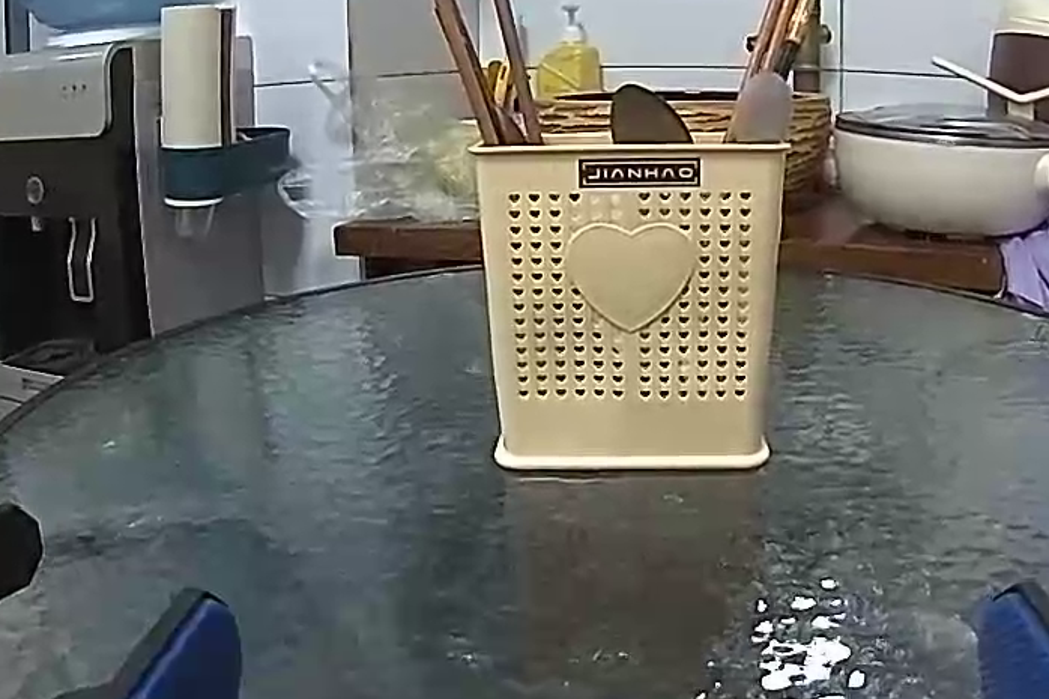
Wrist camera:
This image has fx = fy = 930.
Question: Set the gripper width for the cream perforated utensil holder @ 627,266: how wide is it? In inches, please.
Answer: about 5.2 inches

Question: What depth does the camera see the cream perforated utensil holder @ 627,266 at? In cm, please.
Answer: about 41.7 centimetres

